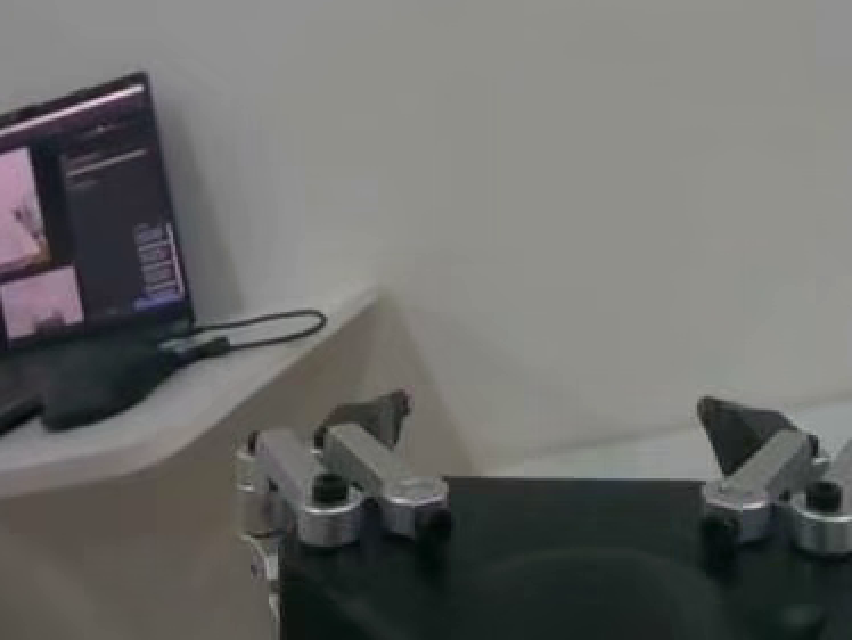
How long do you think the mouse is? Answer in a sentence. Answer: I'd guess 99 millimeters.
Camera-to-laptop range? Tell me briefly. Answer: About 761 millimeters.
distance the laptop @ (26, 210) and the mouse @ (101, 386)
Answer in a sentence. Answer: The distance is about 387 millimeters.
